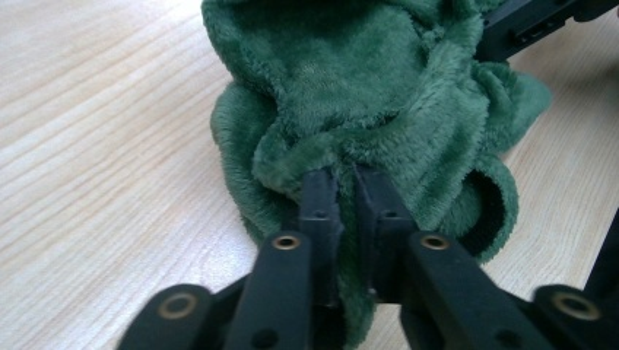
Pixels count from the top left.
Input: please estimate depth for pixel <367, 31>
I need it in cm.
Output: Somewhere near 13.8 cm.
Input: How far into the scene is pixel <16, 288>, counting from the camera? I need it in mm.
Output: Roughly 122 mm from the viewpoint.
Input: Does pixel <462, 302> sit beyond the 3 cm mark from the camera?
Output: yes
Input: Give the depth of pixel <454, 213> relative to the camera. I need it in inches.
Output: Close to 4.7 in.
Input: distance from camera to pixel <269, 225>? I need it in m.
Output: 0.106 m, roughly.
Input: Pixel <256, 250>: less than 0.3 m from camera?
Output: yes
